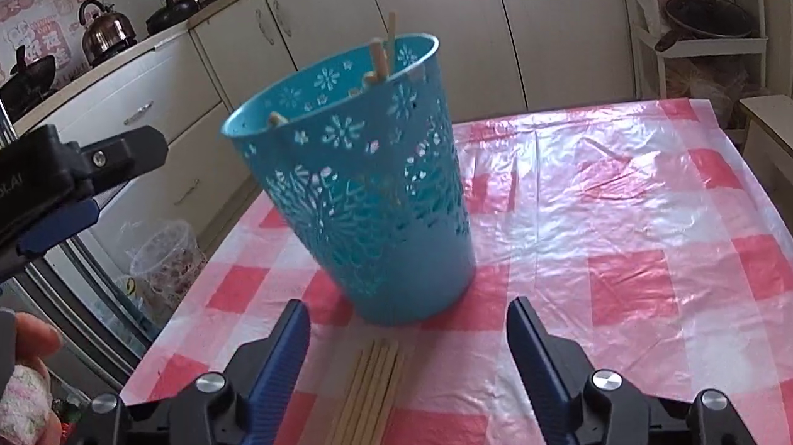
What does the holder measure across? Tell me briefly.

Best guess: 0.104 m.

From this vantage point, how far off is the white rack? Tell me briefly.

0.640 m or so.

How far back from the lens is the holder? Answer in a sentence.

It's roughly 0.176 m from the lens.

